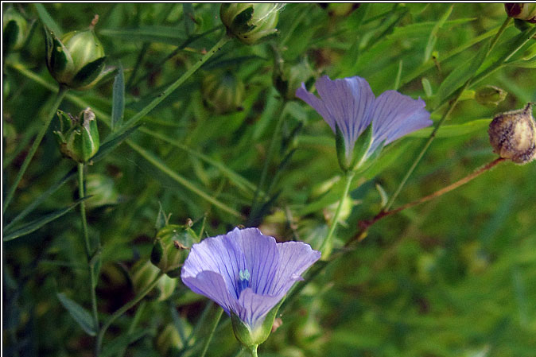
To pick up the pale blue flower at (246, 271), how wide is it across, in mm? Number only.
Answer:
17
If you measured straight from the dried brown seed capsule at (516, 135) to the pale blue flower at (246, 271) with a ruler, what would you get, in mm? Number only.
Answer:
44
